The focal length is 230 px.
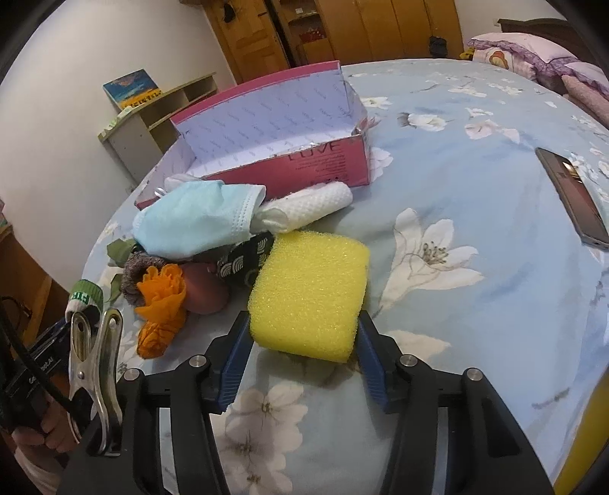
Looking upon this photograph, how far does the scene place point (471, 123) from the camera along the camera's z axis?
8.88 inches

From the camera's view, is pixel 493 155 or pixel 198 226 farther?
pixel 493 155

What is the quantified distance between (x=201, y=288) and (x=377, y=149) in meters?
0.216

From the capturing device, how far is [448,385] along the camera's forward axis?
0.062m

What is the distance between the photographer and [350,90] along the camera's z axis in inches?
9.16

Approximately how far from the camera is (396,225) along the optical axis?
0.160 meters

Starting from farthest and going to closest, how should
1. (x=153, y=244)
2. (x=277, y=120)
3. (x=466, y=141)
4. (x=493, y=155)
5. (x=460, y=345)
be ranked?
(x=277, y=120) → (x=466, y=141) → (x=493, y=155) → (x=153, y=244) → (x=460, y=345)

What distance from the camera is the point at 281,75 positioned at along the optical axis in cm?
24.2

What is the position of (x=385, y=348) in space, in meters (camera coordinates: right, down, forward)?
(0.031, 0.036, 0.082)

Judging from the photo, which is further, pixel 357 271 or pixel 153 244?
pixel 153 244

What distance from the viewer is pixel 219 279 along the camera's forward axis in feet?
0.516

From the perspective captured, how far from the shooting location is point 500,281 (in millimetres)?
108

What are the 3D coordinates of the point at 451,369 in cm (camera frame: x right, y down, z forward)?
(7.3, 5.7, 9.0)

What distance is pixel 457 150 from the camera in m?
0.192

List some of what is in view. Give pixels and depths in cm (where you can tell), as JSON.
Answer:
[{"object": "yellow sponge", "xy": [308, 289], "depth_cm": 11.8}, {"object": "rolled white cloth", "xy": [308, 206], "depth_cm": 15.0}, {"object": "phone", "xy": [571, 194]}, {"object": "open pink box", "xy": [327, 168], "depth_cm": 19.1}, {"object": "orange yarn pompom", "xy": [160, 305], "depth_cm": 12.0}, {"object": "blue face mask", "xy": [194, 221], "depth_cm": 13.7}]

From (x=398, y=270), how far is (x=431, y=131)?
0.666 ft

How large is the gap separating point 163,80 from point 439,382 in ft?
8.244

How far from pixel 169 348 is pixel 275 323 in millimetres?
112
